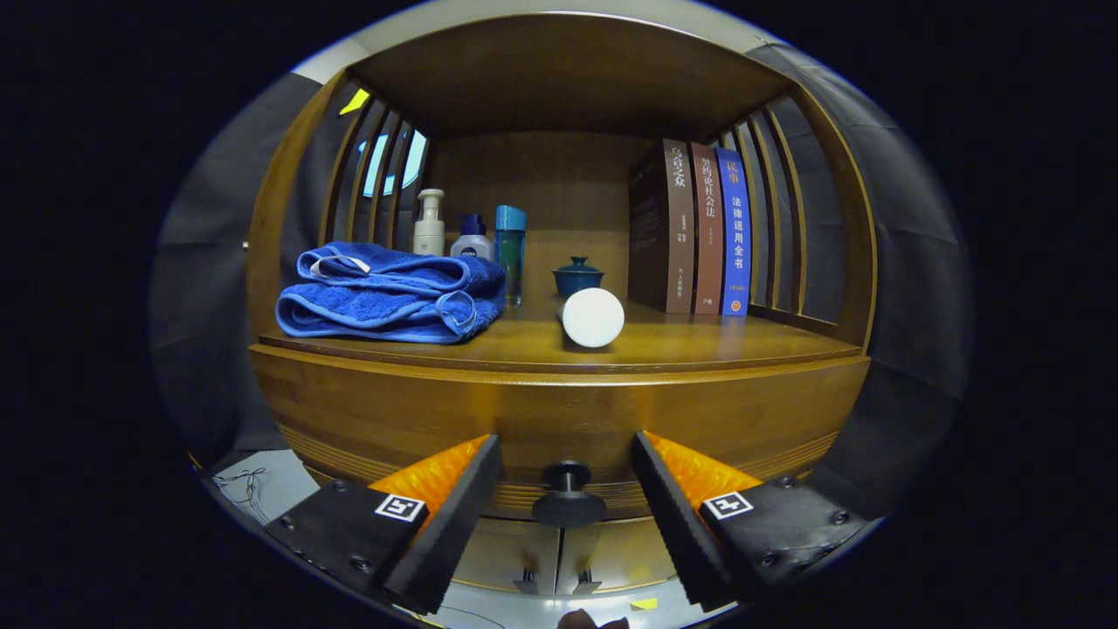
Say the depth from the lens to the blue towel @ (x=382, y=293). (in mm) 174 mm
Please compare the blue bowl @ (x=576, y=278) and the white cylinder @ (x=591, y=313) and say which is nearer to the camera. the white cylinder
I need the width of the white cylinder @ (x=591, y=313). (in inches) 1.5 in
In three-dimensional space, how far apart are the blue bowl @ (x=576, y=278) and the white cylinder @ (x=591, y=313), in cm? 21.7 cm
